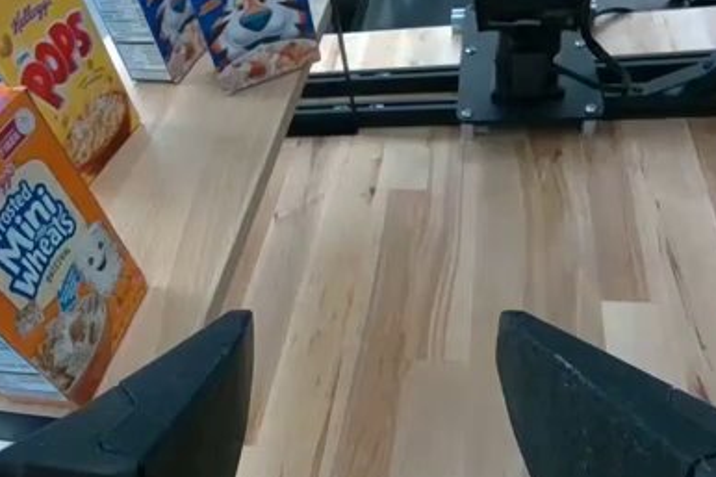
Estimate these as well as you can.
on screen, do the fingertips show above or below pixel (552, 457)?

Above.

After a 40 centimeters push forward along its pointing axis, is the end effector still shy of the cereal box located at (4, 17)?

No.

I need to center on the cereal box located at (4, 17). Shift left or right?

Left.

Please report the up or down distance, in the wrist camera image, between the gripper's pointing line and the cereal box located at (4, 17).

Up: 5.6 centimeters.

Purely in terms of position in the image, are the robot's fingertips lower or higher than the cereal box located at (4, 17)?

Lower.

